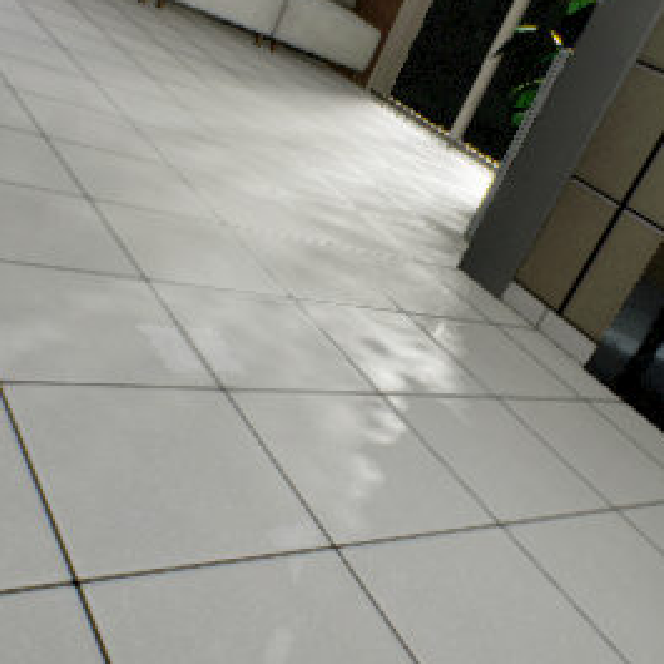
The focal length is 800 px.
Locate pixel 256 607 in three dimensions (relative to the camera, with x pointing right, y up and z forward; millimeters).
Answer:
(-118, -441, 1307)

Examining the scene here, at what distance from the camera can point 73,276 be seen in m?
2.03

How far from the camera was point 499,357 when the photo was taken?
9.33 ft

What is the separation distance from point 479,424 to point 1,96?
7.10 feet

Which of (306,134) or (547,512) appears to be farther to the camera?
(306,134)

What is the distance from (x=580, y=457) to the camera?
2.37 meters

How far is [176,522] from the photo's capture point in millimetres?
1403

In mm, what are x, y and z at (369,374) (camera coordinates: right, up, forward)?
(111, -116, 2256)

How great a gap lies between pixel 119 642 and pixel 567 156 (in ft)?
8.94

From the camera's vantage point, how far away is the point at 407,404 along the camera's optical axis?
86.2 inches

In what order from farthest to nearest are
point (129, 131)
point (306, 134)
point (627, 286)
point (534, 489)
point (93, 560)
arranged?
point (306, 134) > point (129, 131) > point (627, 286) > point (534, 489) > point (93, 560)

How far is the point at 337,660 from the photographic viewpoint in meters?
1.28

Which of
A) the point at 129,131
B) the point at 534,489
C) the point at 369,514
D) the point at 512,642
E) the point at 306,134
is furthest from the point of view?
the point at 306,134

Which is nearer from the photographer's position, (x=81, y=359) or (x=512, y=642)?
(x=512, y=642)

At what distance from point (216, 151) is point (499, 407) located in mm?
1917

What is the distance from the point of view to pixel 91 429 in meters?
1.53

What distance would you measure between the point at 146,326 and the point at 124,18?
4.59 m

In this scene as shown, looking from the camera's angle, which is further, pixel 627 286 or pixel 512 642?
pixel 627 286

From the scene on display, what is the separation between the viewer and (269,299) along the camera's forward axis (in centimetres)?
242

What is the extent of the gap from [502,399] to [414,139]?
465 cm

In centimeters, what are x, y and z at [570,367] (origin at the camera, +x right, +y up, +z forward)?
(93, -13, 309)

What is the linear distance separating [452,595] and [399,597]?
13cm

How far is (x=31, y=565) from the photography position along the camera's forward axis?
1.20 meters
